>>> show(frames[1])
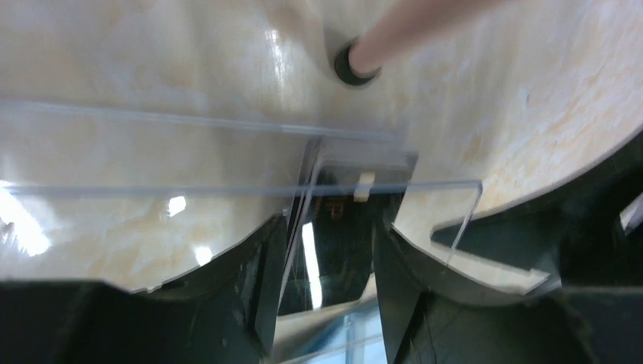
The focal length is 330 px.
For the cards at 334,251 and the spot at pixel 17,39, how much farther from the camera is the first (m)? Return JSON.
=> {"estimate_m": 0.060}
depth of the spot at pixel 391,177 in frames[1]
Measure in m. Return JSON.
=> {"estimate_m": 0.157}
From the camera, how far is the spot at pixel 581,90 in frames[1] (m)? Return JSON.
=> {"estimate_m": 0.276}
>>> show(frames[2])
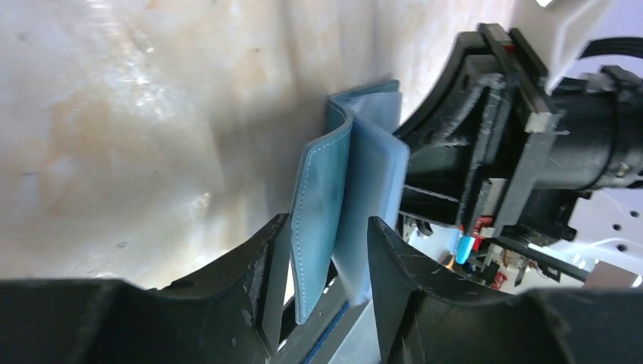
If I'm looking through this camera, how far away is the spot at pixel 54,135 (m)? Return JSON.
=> {"estimate_m": 0.091}
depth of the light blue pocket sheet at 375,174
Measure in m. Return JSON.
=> {"estimate_m": 0.156}
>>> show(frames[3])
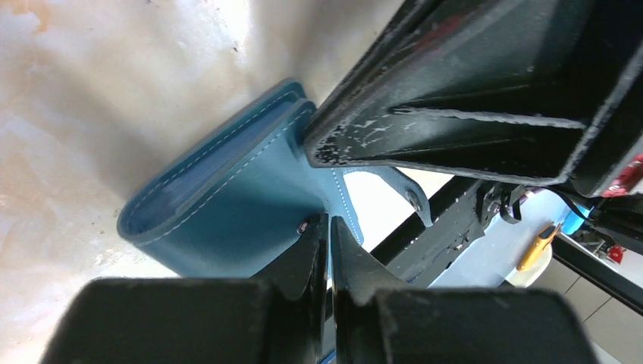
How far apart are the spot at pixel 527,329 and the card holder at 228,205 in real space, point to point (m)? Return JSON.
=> {"estimate_m": 0.095}
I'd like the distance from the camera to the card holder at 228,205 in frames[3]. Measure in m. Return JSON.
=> {"estimate_m": 0.110}
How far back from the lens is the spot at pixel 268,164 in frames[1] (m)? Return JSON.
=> {"estimate_m": 0.165}
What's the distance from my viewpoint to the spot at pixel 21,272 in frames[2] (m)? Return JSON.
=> {"estimate_m": 0.097}
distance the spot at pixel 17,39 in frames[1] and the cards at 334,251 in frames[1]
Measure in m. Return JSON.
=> {"estimate_m": 0.141}
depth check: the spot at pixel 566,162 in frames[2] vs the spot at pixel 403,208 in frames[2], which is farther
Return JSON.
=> {"estimate": "spot at pixel 403,208 in frames[2]"}
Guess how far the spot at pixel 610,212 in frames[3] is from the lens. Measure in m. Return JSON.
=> {"estimate_m": 0.273}
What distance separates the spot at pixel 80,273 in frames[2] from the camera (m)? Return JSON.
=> {"estimate_m": 0.111}
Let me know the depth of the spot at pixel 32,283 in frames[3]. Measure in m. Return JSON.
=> {"estimate_m": 0.101}
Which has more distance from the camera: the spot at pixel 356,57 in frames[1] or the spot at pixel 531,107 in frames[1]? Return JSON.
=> {"estimate": "spot at pixel 531,107 in frames[1]"}
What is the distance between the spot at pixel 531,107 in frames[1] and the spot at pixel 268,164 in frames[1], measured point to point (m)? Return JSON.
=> {"estimate_m": 0.213}
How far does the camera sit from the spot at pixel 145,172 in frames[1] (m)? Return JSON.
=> {"estimate_m": 0.138}
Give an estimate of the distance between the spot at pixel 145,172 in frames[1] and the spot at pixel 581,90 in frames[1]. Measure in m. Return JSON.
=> {"estimate_m": 0.333}
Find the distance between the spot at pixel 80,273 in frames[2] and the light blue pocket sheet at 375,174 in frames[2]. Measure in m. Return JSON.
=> {"estimate_m": 0.122}
